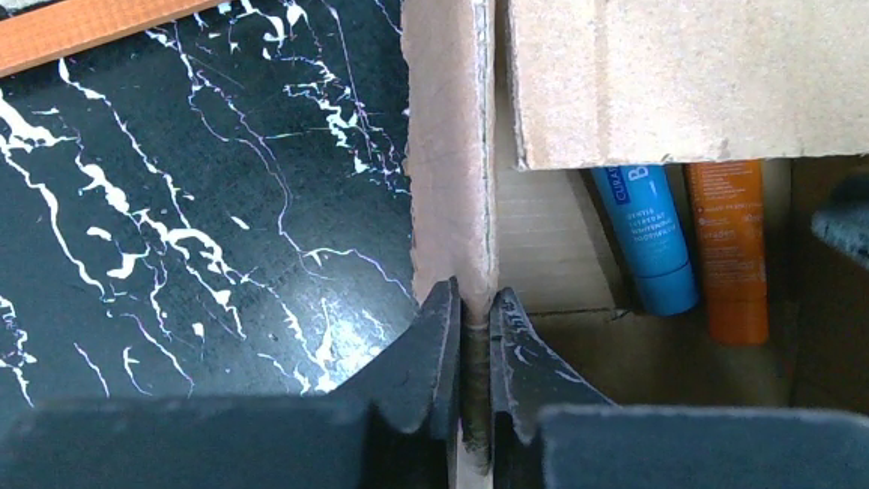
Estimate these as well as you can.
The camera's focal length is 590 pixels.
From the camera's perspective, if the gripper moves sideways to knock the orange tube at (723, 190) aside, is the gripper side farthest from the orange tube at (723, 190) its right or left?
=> Left
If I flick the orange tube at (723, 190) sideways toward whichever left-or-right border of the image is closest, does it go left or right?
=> Right
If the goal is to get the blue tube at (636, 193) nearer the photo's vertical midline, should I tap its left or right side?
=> Right
